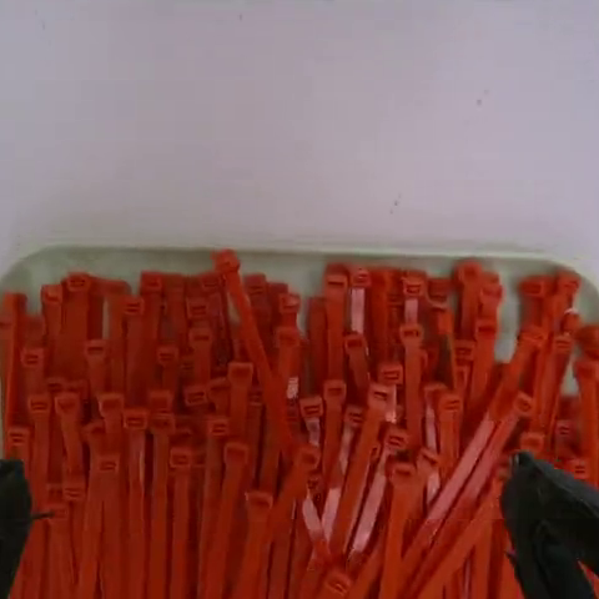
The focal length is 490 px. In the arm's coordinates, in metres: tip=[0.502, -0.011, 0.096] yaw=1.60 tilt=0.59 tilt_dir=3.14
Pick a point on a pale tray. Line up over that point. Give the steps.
Pale tray: at (267, 255)
Where the gripper would land: (262, 424)
Gap right in the image: about 0.003 m
Gap up in the image: about 0.069 m
Image right, in the arm's axes = (cos(yaw), sin(yaw)) = (cos(1.60), sin(1.60)) = (-0.029, 1.000)
Image up, in the arm's axes = (-sin(yaw), cos(yaw)) = (-1.000, -0.029)
Move = gap right * image right + gap up * image up = 0.003 * (-0.029, 1.000) + 0.069 * (-1.000, -0.029) = (-0.069, 0.001) m
Goal = tip + move = (0.502, -0.011) + (-0.069, 0.001) = (0.433, -0.010) m
Length of the move = sqrt((-0.069)^2 + 0.001^2) = 0.069 m
Lined up before the move (within 0.02 m)? 0.069 >= 0.02, so no
